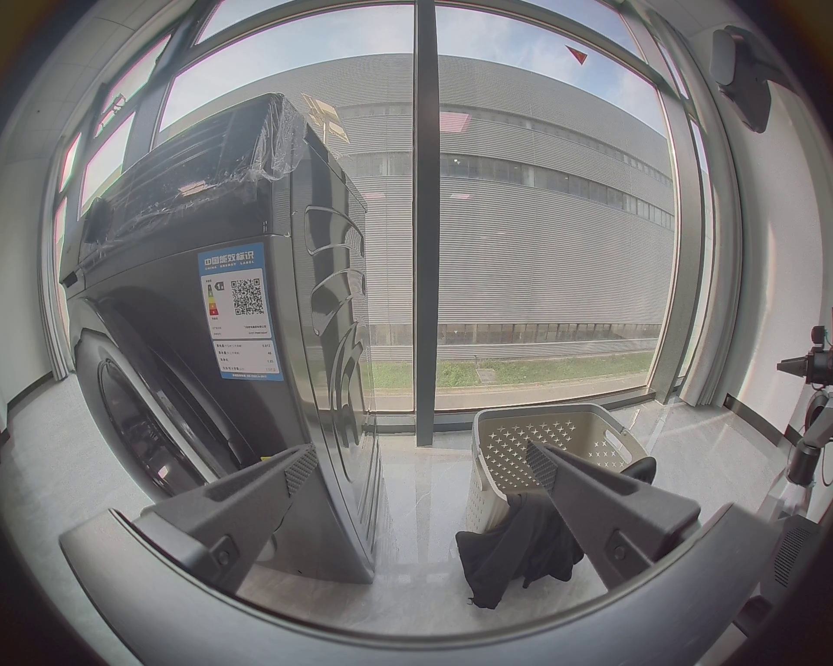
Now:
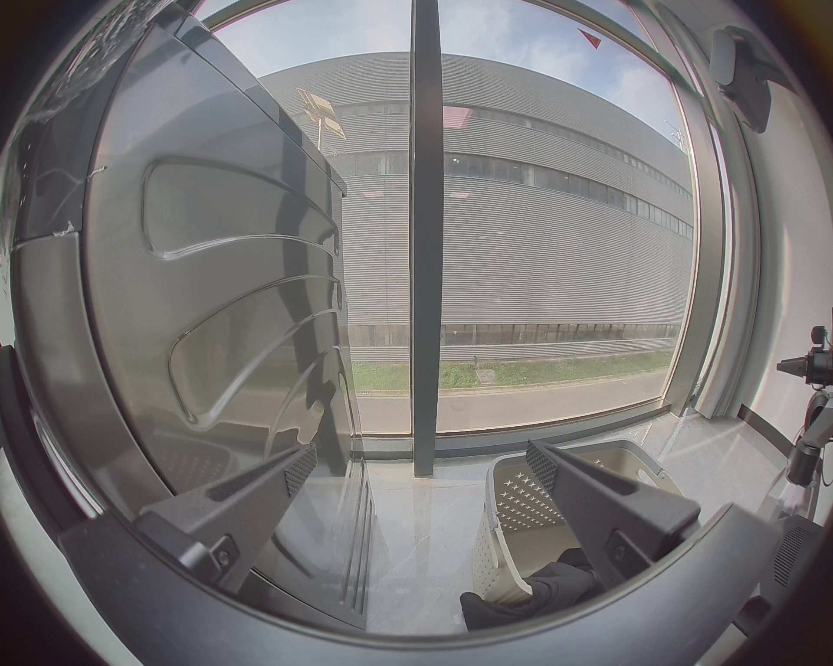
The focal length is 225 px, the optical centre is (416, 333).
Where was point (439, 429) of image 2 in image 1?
[437, 409]
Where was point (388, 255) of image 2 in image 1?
[390, 255]
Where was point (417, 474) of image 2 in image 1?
[418, 444]
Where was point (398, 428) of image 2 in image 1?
[402, 404]
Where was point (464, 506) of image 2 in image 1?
[460, 470]
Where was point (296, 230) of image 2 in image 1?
[345, 240]
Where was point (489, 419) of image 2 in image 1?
[482, 398]
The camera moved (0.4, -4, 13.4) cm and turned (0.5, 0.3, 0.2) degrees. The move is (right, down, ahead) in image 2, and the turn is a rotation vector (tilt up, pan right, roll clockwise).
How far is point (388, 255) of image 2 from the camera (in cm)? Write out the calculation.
Match in image 1: (390, 255)
Lens distortion: small
Without the rotation = (390, 255) rotated by (-0.5, -0.3, -0.2) degrees = (389, 257)
Shift in y = 257 - 255 = 2 px, too small to triangulate
Estimated depth ≈ 61.1 cm
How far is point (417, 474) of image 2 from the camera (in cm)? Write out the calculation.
Match in image 1: (418, 444)
Lens distortion: too large to triangulate
Estimated depth ≈ 69.2 cm
